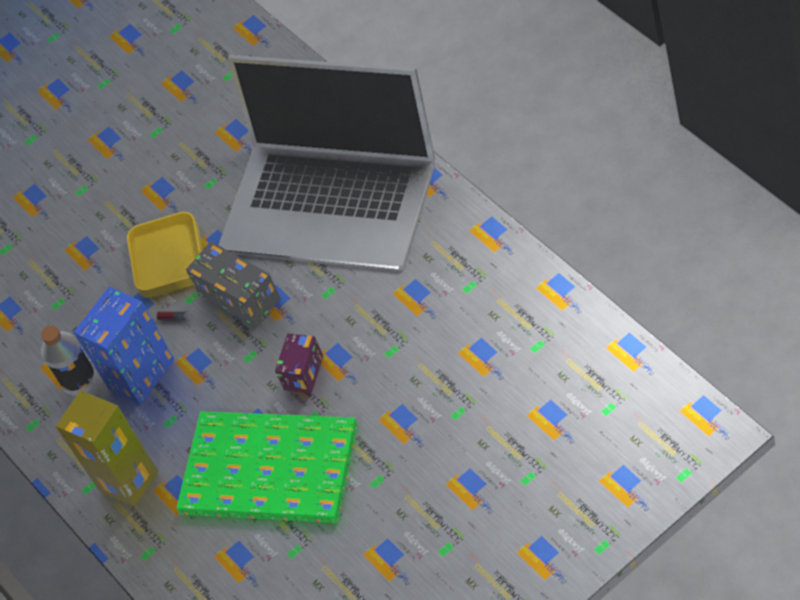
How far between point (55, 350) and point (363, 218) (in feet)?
1.83

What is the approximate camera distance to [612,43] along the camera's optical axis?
4877 millimetres

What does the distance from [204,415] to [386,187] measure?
1.671ft

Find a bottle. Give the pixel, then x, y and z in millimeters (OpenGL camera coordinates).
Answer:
[67,361], at (-536, -99, -3629)

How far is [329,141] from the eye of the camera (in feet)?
12.60

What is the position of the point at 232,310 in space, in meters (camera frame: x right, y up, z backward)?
(-0.276, -0.017, -3.715)

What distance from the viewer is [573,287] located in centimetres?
361.4

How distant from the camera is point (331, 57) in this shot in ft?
16.50

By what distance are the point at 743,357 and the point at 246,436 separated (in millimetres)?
1224

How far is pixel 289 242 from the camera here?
12.375ft

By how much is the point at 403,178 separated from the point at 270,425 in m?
0.51

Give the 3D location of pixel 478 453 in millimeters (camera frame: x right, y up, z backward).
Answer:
(121, -237, -3482)

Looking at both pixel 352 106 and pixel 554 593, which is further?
pixel 352 106

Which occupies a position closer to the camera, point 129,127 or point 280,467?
point 280,467

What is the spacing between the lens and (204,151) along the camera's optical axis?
393.8 centimetres

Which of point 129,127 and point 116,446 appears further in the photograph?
point 129,127

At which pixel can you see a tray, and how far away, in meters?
(163, 253), 3.828 meters

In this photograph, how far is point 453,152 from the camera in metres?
4.81

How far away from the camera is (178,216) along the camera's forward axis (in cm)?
384.8
